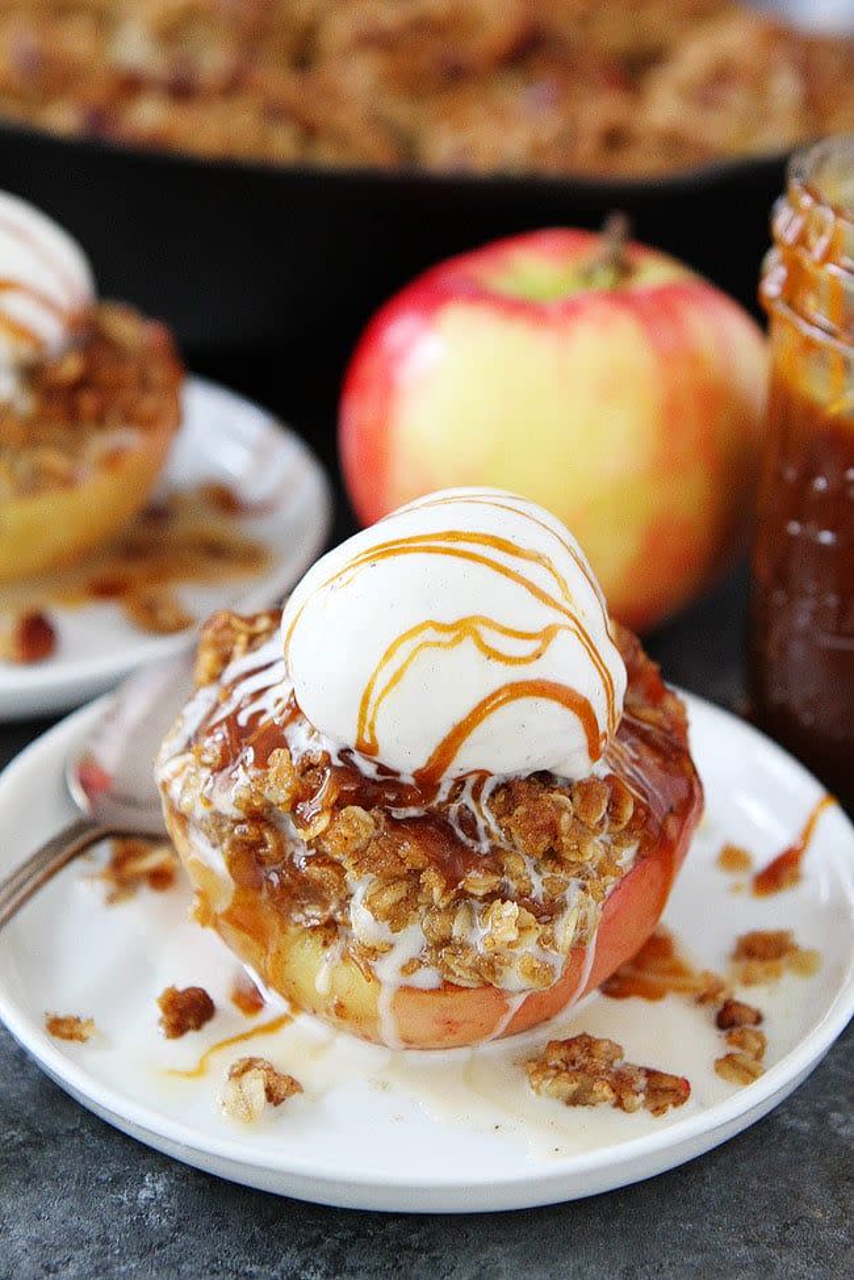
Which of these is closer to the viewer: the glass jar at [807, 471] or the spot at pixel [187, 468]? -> The glass jar at [807, 471].
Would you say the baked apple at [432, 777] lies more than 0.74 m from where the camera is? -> No.
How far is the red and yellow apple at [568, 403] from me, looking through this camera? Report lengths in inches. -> 19.3 in.
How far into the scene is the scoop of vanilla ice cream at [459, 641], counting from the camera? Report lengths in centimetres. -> 37.0 cm.
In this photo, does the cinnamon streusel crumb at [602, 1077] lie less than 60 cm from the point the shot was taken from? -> Yes.
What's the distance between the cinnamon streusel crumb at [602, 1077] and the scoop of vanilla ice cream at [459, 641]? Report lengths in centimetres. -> 6.7 cm.
